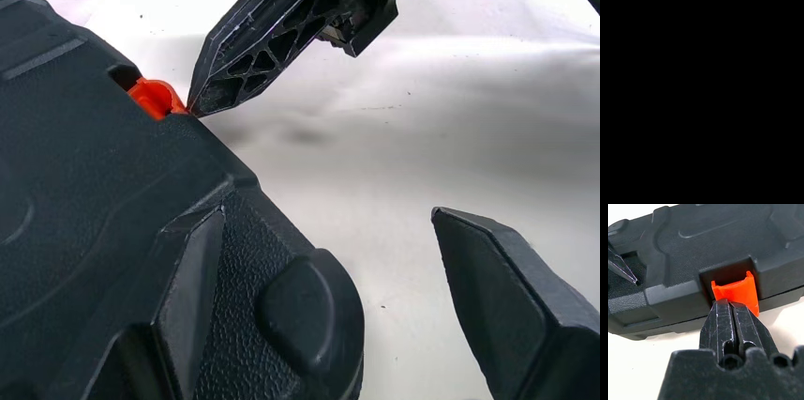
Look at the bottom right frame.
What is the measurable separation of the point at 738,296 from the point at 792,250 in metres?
0.044

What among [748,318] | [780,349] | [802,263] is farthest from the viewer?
[780,349]

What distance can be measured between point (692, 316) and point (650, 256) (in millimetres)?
59

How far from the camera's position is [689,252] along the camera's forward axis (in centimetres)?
11.9

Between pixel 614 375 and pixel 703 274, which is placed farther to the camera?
pixel 614 375

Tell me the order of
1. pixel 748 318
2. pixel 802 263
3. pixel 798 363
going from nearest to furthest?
pixel 798 363 → pixel 748 318 → pixel 802 263

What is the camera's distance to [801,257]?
92 millimetres

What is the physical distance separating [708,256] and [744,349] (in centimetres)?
7.2

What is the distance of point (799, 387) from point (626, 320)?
122 millimetres

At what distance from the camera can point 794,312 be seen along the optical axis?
131 mm

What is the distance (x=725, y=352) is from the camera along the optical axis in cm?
6.0

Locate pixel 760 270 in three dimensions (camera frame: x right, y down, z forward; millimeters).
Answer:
(34, -19, 96)

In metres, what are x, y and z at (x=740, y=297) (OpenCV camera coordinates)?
(0.021, -0.003, 0.099)

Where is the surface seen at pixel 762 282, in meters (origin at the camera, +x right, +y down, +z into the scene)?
(0.037, -0.013, 0.102)

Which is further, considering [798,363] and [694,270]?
[694,270]

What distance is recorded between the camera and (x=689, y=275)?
0.106m

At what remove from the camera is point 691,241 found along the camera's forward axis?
127 millimetres

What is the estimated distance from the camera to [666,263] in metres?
0.118

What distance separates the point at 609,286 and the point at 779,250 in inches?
4.90

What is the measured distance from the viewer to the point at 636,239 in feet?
0.507

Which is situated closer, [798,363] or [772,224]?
[798,363]

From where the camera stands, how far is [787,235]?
0.327 feet

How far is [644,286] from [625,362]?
8.1 cm
